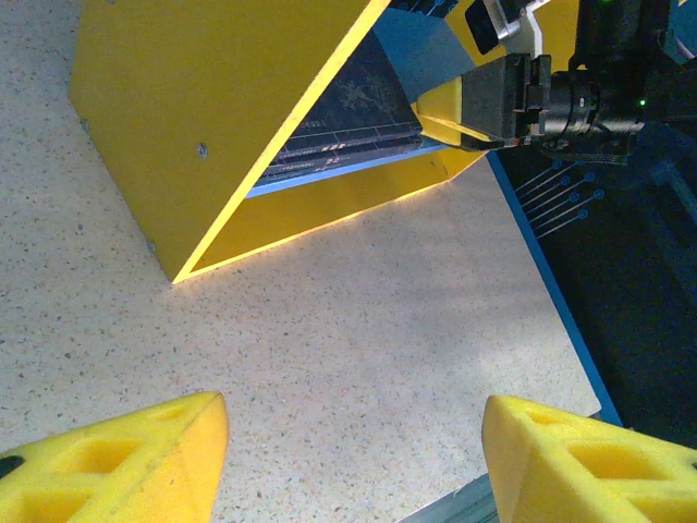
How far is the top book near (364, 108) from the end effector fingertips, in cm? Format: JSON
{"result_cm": 28.6}
